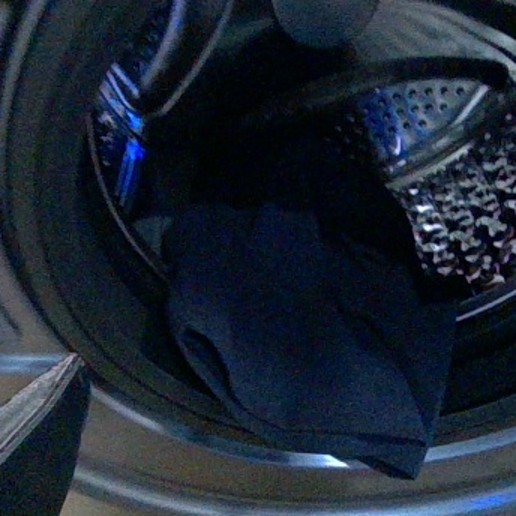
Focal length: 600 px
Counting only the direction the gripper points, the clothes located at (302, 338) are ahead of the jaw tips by 246 millimetres.
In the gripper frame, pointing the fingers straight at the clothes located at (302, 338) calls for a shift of 11 millimetres right and 174 millimetres down.
